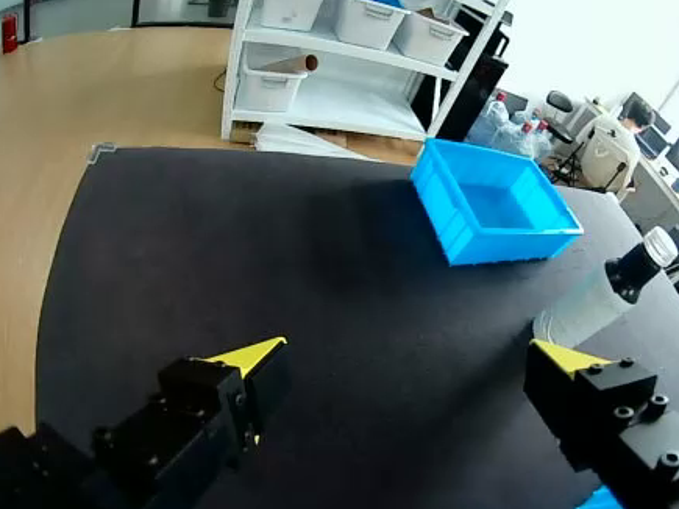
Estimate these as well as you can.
Question: How far from the camera would you say the spot at pixel (537, 77) is? Answer in inches. A rough figure will do. Return JSON.
Answer: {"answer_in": 72}

Question: I'd like the distance from the camera to the standing bottle located at (615, 289). Answer in inches. A rough figure will do. Return JSON.
Answer: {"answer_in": 10}

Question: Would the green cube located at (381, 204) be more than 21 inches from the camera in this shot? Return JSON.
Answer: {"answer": null}

